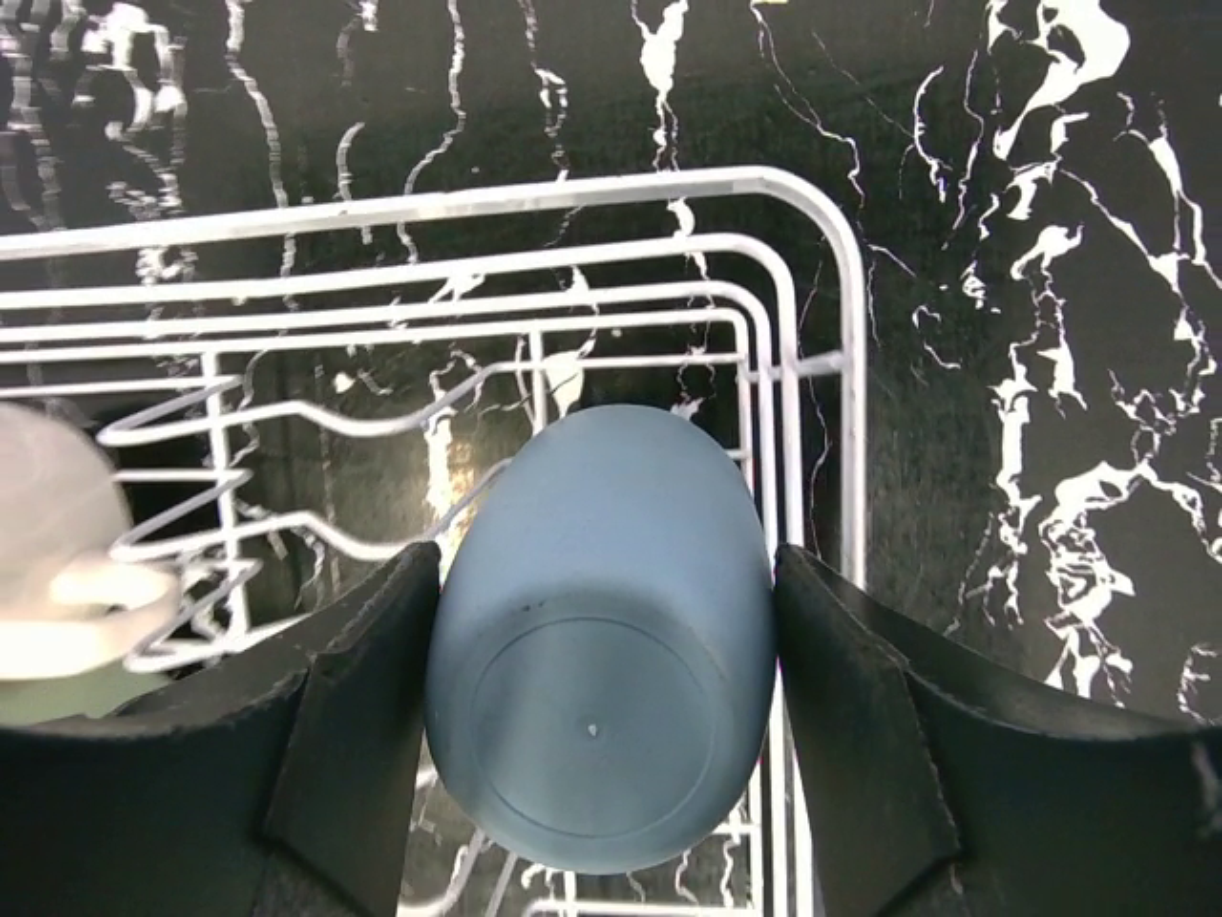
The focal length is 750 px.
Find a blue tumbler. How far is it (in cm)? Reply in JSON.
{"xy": [604, 648], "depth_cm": 10.7}
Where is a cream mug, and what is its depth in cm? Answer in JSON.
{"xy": [62, 564], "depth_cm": 22.2}
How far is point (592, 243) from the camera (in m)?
0.246
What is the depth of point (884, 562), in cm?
24.5
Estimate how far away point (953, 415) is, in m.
0.238
